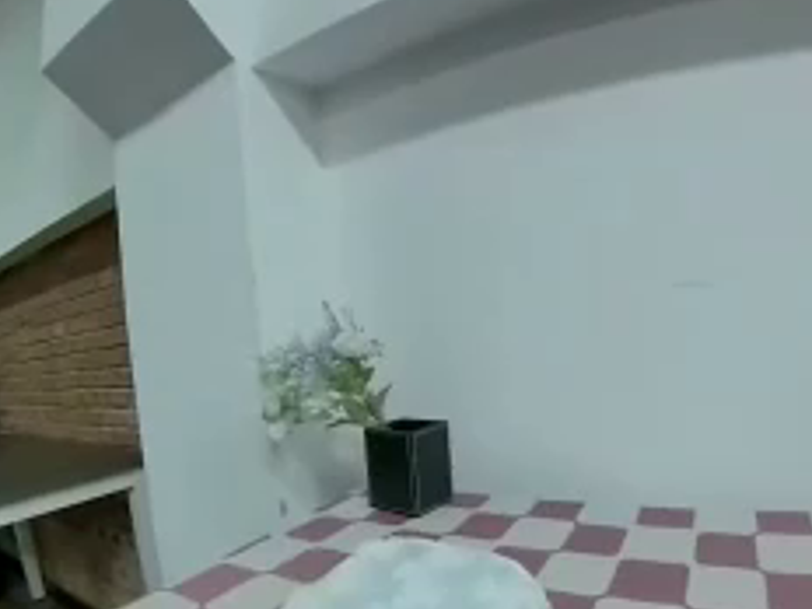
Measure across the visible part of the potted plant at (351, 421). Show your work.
Real size ≈ 28.6 cm
Edge pixels: (287, 344), (424, 508)
Size in the image = √((424 - 287)² + (508 - 344)²) = 214 px
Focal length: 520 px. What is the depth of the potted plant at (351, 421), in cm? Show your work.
Depth = focal length · real size / size in the image = 520 · 28.6 / 214 = 69.5 cm
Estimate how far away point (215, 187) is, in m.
0.84
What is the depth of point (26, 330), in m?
1.88
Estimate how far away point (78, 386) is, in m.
1.67
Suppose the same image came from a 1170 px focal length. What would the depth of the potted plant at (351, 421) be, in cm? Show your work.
Depth = focal length · real size / size in the image = 1170 · 28.6 / 214 = 156.4 cm
